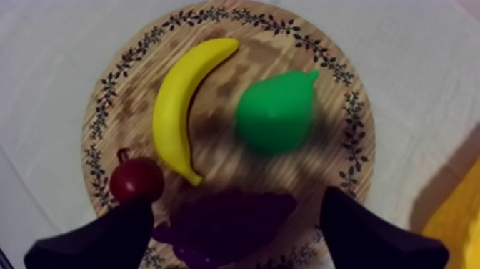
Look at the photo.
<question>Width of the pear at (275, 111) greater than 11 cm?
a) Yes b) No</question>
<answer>b</answer>
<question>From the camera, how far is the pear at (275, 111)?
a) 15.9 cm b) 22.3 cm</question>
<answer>b</answer>
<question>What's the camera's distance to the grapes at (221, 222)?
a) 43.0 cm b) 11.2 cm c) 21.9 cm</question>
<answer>c</answer>
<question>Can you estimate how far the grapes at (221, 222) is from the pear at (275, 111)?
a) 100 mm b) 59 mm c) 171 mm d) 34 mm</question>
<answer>a</answer>
